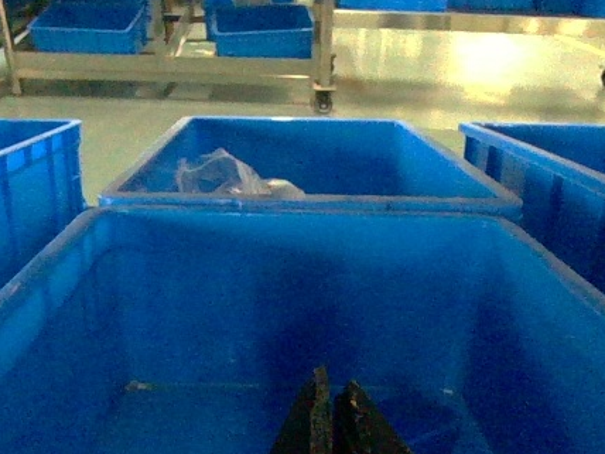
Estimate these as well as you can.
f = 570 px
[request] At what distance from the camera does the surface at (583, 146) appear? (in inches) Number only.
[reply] 36.2
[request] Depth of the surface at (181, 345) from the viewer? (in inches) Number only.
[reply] 18.3
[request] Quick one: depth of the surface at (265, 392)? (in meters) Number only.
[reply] 0.467
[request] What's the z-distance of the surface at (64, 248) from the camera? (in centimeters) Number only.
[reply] 34.9
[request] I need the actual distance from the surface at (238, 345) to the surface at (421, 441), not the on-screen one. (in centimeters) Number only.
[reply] 17.6
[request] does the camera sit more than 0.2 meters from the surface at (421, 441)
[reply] yes
